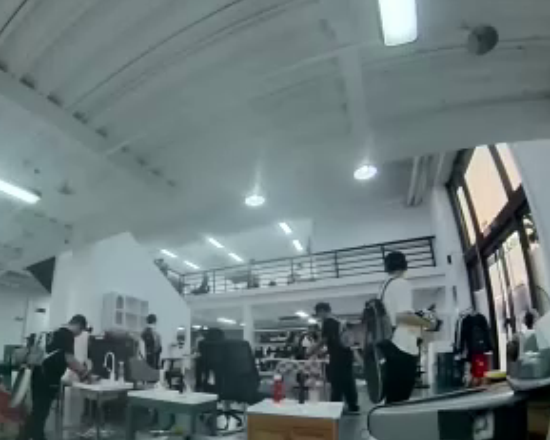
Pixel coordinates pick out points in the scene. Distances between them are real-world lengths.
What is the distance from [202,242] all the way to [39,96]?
3543 millimetres

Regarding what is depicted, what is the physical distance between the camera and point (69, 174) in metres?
2.672

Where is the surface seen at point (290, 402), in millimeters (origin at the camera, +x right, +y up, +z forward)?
(196, -1447, 2078)

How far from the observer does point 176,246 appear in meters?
4.847

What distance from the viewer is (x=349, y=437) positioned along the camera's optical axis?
8.860 ft

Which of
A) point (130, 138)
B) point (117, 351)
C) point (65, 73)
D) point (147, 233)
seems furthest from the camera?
point (147, 233)

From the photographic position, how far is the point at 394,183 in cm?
467.3

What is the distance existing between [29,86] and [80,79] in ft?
1.347

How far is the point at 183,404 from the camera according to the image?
6.589 ft

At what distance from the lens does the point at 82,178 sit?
2.796 m

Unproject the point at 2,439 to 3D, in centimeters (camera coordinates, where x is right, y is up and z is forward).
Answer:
(-315.3, -252.3, 175.9)

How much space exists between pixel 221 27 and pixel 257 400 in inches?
121.80

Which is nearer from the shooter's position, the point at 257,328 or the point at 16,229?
the point at 16,229

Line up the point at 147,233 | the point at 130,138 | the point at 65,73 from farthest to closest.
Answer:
the point at 147,233, the point at 130,138, the point at 65,73

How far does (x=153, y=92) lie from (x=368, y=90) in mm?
1730

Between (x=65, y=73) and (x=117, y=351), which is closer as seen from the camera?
(x=65, y=73)

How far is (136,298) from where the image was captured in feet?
13.542

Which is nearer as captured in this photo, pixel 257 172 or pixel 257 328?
pixel 257 172

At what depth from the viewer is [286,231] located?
5056 millimetres

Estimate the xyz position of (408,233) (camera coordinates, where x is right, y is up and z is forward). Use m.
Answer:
(2.226, -0.157, 4.960)

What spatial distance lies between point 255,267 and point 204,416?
311.2 cm

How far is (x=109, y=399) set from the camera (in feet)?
7.829

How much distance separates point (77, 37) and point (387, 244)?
4.860m
